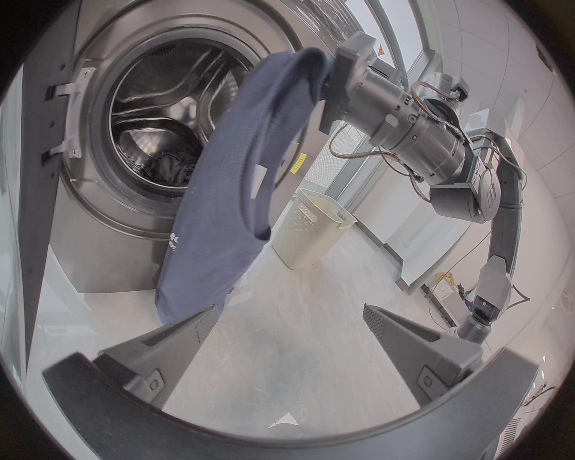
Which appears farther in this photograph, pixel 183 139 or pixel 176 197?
pixel 183 139

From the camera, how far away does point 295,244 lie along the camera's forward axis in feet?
2.447

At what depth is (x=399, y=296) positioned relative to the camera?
126.7 centimetres

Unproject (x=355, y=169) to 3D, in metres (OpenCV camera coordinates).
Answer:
(0.867, -0.762, 1.803)

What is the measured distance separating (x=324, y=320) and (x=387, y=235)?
1982 mm

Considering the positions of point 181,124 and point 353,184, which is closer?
point 181,124

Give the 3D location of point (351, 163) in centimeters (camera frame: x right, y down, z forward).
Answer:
(82.6, -84.2, 183.6)

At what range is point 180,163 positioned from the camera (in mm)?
339

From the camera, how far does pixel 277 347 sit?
0.449m

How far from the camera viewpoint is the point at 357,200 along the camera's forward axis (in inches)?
82.74

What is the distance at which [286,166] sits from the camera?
352 mm

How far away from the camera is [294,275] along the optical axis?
0.777m

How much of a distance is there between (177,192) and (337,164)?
1892 mm

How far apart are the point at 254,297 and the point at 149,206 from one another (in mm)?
473

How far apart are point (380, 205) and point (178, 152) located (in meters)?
2.436

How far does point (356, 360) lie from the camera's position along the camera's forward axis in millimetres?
524

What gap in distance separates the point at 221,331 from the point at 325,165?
5.891ft

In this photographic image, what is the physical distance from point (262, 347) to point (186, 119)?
0.753m

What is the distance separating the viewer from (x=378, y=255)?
6.022 feet

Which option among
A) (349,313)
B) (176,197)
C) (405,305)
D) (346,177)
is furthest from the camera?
(346,177)

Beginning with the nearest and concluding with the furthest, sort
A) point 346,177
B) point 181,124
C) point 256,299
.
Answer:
1. point 181,124
2. point 256,299
3. point 346,177

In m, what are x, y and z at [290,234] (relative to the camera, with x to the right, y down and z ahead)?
(0.018, 0.024, 0.754)
